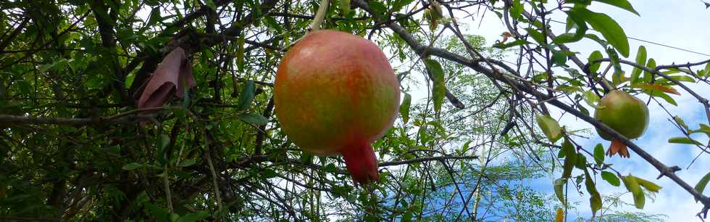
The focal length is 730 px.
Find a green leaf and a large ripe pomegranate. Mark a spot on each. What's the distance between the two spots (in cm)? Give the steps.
Green leaf: at (606, 29), depth ~ 54.1 cm
Large ripe pomegranate: at (337, 99), depth ~ 38.4 cm
Difference in the image plane ~ 20.4 cm
Depth difference = 54.1 - 38.4 = 15.7 cm
Straight-line distance = sqrt(difference in the image plane**2 + depth difference**2) = sqrt(20.4**2 + 15.7**2) = 25.7 cm
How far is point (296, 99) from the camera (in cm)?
39.5
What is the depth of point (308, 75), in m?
0.393
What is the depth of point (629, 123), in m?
0.744
